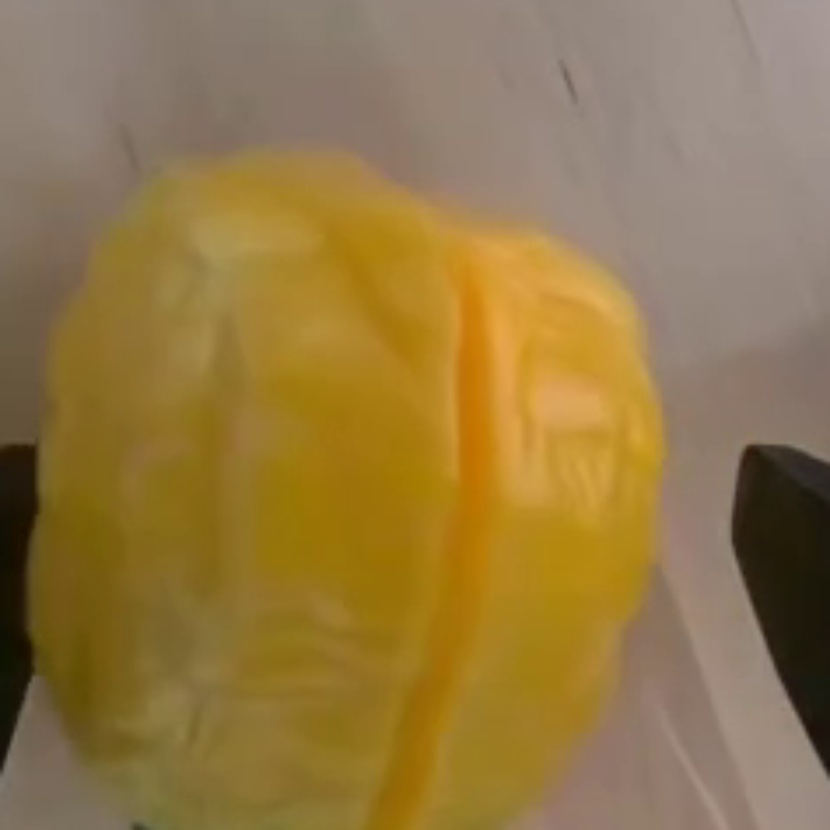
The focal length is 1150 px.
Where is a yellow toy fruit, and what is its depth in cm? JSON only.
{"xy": [351, 446], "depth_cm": 7.6}
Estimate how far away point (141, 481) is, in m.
0.079
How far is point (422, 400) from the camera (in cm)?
7.7
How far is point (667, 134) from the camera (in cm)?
12.0
